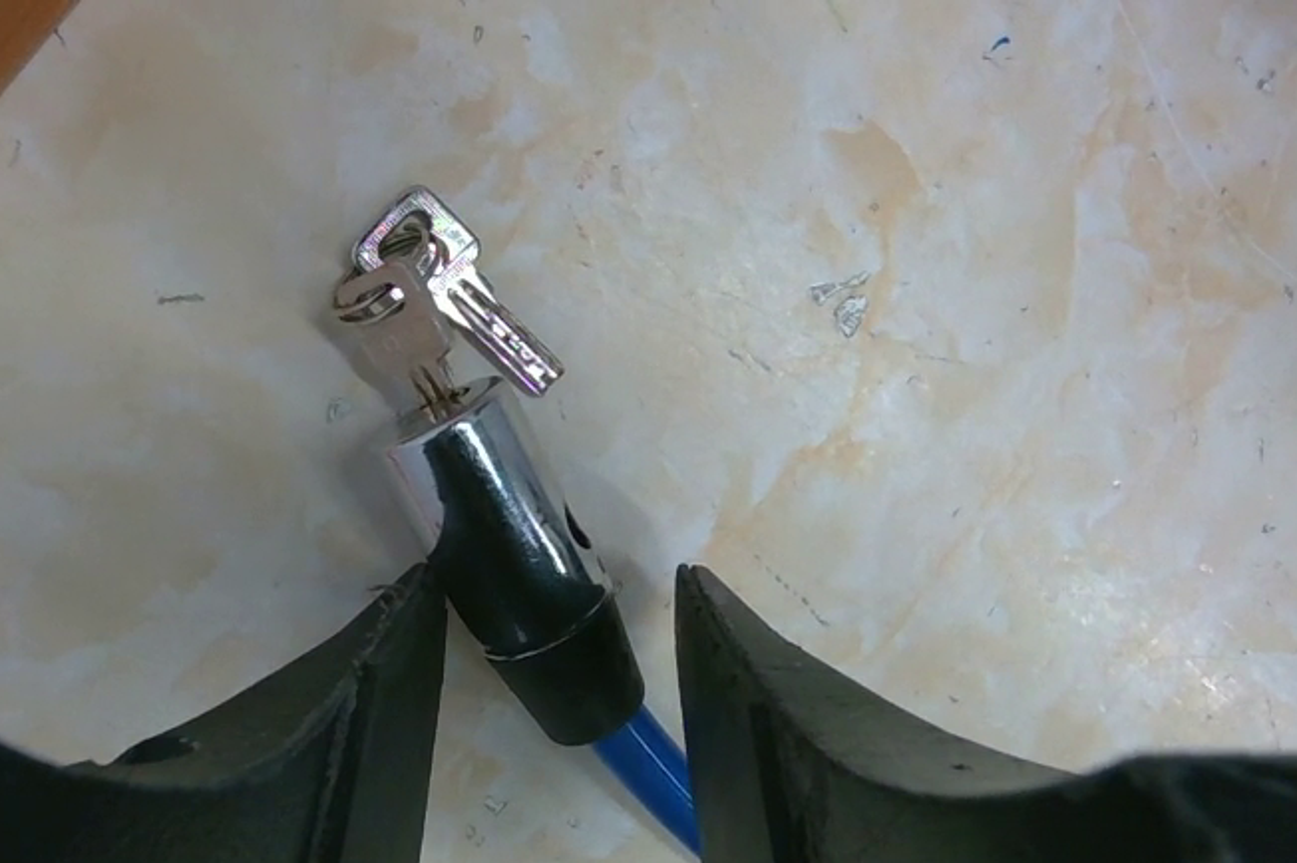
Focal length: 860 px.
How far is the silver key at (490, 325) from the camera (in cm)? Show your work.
Real size ~ 4.0 cm
Endpoints: (381, 216), (550, 385)
Size in pixels = sqrt((550 - 381)**2 + (385 - 216)**2) = 239 px
Distance from the camera = focal length * real size / size in pixels = 860 * 4.0 / 239 = 14.4 cm
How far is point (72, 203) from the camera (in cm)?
13.7
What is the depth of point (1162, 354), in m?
0.176
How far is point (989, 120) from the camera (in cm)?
16.3
